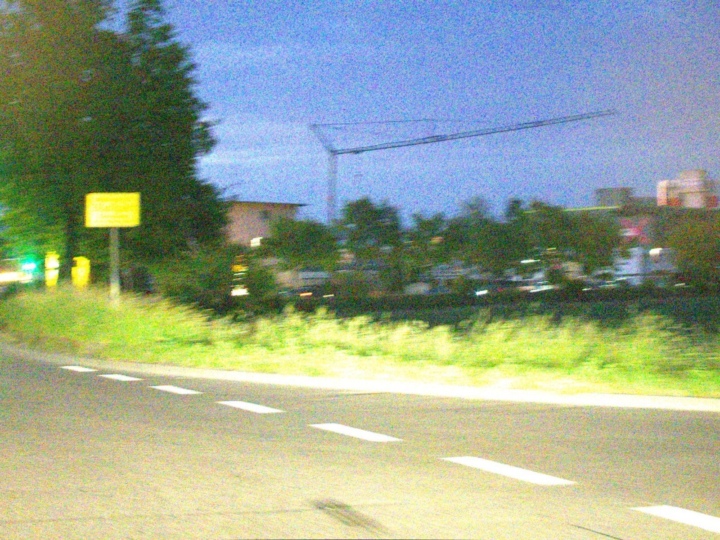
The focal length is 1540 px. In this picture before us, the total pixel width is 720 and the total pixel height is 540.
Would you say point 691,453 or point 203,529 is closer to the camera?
point 203,529

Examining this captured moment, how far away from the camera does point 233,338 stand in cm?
2559

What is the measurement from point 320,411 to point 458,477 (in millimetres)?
5199

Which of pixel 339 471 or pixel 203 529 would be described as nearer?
pixel 203 529

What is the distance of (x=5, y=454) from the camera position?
494 inches

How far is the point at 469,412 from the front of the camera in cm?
1565

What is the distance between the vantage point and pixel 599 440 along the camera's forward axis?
12.8 m

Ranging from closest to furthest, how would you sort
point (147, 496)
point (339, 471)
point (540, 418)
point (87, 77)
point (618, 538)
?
1. point (618, 538)
2. point (147, 496)
3. point (339, 471)
4. point (540, 418)
5. point (87, 77)

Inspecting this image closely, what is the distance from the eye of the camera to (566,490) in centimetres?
995

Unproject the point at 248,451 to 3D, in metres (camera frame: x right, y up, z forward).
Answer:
(-0.90, -1.45, 12.43)

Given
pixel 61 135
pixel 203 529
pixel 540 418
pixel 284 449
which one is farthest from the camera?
pixel 61 135

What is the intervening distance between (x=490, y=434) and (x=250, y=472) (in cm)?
304

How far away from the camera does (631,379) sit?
52.7 ft

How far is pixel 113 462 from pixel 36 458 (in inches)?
27.4

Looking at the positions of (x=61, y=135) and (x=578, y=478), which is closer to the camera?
(x=578, y=478)

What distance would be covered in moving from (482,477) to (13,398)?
935 centimetres

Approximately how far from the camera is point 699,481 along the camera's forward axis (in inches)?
408

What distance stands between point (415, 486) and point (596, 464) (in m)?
1.65

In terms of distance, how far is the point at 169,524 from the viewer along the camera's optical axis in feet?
29.4

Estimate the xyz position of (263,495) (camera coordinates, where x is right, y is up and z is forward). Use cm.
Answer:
(-63, -146, 1009)

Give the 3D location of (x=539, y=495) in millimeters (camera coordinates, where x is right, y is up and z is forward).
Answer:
(1131, -1407, 9713)

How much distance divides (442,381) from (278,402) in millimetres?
1959

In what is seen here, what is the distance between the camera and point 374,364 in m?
19.2
